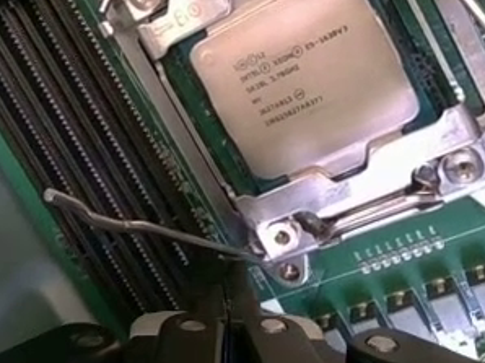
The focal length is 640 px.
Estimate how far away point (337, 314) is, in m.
0.174
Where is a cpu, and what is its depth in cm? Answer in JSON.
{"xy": [303, 72], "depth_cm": 14.8}
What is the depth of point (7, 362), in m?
0.099
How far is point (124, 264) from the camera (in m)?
0.187
